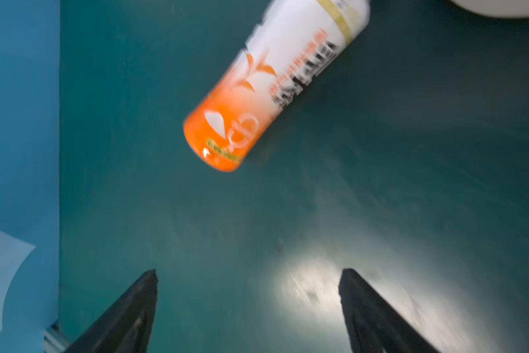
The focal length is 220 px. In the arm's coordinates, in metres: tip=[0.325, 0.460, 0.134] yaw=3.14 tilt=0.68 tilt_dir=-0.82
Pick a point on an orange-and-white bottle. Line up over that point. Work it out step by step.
Orange-and-white bottle: at (276, 72)
Going straight down, the gripper lands at: (305, 217)
Gap right in the picture ≈ -0.006 m
Gap up in the picture ≈ 0.103 m
Picture right, in the arm's axes = (cos(yaw), sin(yaw)) = (cos(3.14), sin(3.14)) = (-1.000, 0.002)
Picture up, in the arm's axes = (-sin(yaw), cos(yaw)) = (-0.002, -1.000)
Move = gap right × picture right + gap up × picture up = -0.006 × (-1.000, 0.002) + 0.103 × (-0.002, -1.000) = (0.006, -0.103) m
Target = tip + move = (0.325, 0.460) + (0.006, -0.103) = (0.331, 0.357) m
Length of the move = √(0.006² + (-0.103)²) = 0.103 m
Lined up to begin with (within 0.02 m)? 0.103 ≥ 0.02, so no
